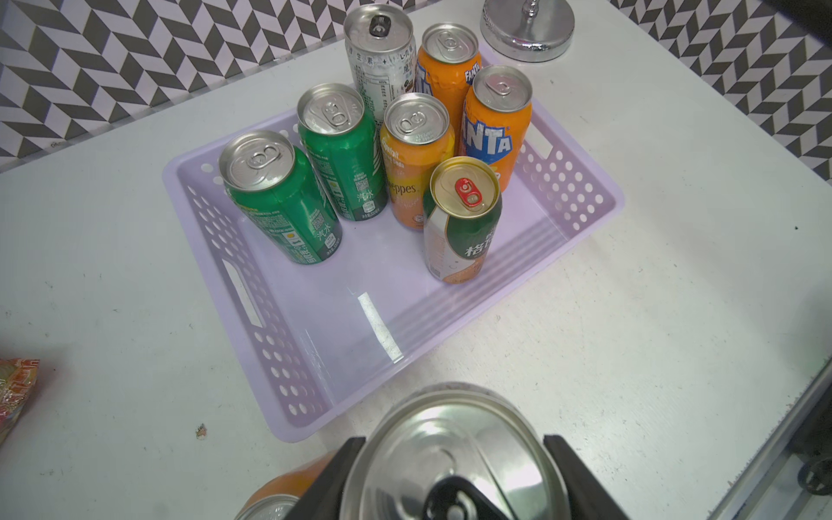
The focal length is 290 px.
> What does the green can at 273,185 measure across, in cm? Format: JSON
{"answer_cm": 6.3}
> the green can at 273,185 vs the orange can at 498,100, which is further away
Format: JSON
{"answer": "orange can"}
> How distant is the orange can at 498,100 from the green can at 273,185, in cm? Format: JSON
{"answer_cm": 20.2}
